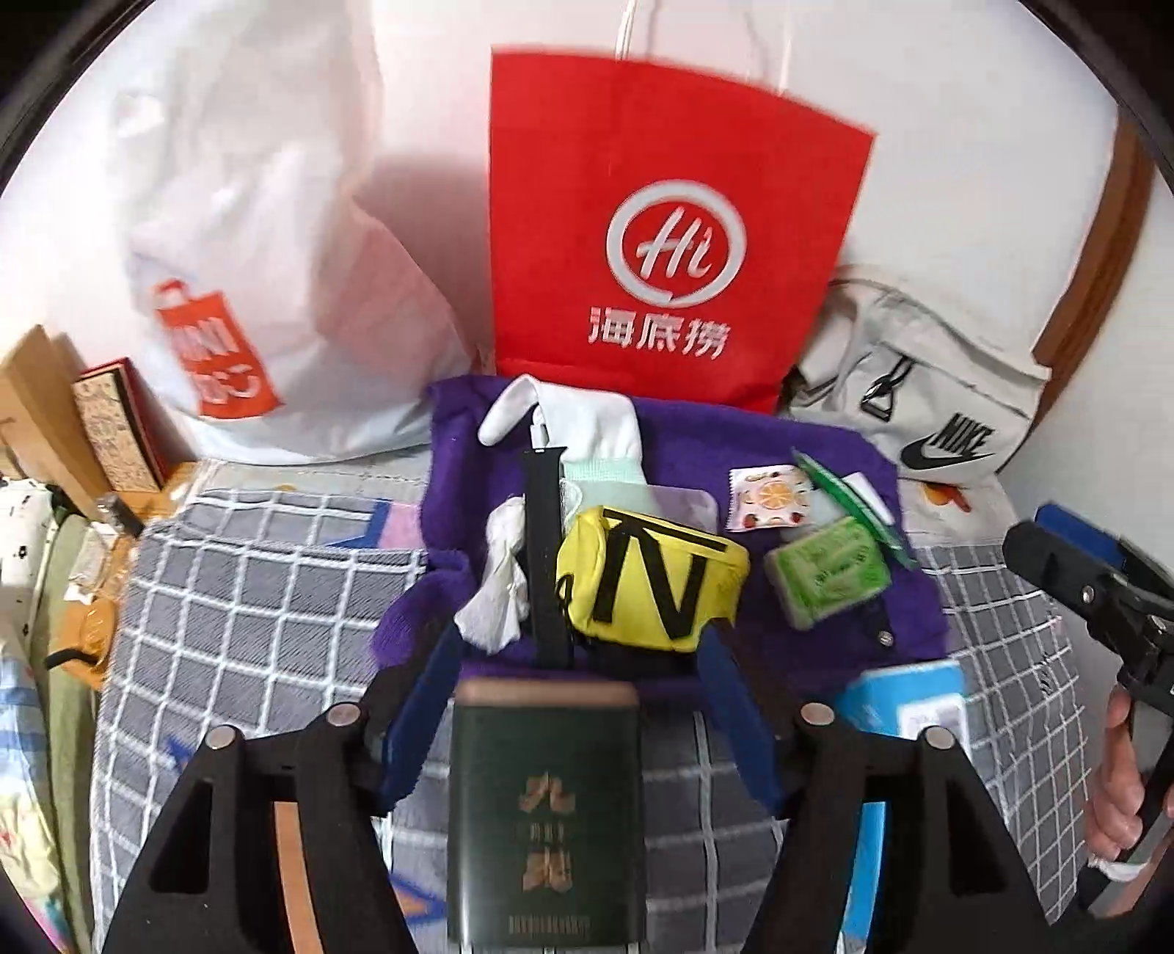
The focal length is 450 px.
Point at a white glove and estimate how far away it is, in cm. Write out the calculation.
Pixel: (596, 428)
Opposite edges: (487, 414), (640, 446)
Span in pixels = √((640 - 487)² + (446 - 414)²) = 156 px
Real span ≈ 10.3 cm
Distance from the camera = focal length · real span / span in pixels = 450 · 10.3 / 156 = 29.7 cm
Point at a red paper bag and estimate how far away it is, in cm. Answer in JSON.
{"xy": [670, 213], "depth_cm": 21.8}
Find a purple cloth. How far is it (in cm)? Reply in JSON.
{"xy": [695, 445], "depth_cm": 33.9}
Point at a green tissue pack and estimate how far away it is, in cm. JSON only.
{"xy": [829, 571], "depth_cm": 24.3}
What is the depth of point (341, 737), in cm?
6.7
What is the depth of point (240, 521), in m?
0.261
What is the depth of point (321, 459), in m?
0.289
